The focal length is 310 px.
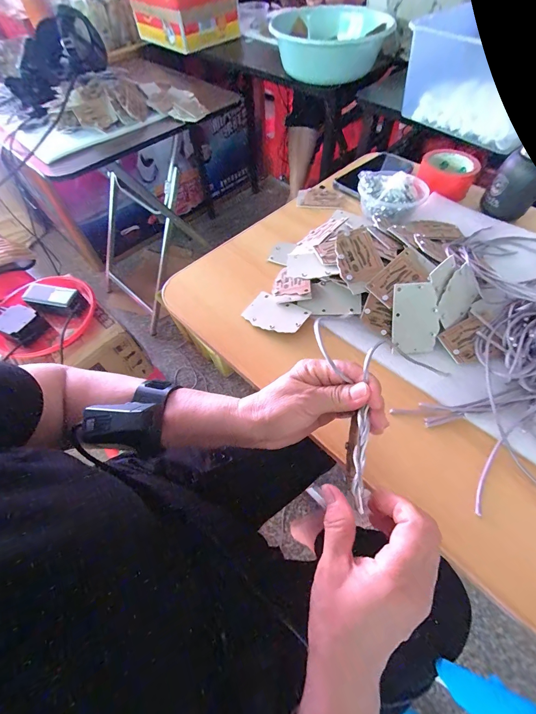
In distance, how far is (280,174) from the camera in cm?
183.9

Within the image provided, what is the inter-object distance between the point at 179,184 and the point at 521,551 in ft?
5.800

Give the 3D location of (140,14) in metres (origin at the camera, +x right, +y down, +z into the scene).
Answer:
(-0.407, -1.094, 0.976)

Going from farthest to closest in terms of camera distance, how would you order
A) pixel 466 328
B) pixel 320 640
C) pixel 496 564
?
pixel 466 328 > pixel 496 564 > pixel 320 640

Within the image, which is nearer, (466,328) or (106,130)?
(466,328)

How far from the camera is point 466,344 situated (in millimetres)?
375

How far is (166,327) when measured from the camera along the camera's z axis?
1311 millimetres

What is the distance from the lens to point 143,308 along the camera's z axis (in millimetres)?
1409

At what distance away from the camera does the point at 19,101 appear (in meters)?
0.809

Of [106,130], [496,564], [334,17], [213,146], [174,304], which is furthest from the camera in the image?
[213,146]

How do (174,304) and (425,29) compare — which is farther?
(425,29)

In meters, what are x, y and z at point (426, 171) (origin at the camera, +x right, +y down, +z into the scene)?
(0.295, -0.345, 0.568)

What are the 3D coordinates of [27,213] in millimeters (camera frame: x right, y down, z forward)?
(-1150, -688, 1462)

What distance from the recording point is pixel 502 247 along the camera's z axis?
0.477 meters

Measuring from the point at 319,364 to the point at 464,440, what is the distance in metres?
0.192

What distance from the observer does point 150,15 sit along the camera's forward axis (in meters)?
0.942

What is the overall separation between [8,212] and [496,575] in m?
2.091

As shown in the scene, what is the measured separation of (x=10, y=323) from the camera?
0.685 m

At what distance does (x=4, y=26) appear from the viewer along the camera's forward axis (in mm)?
1244

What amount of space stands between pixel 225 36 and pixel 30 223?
4.015 ft

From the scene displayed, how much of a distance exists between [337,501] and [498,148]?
2.489 feet

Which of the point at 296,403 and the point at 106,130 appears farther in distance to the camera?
the point at 106,130

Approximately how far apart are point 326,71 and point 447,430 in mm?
1047
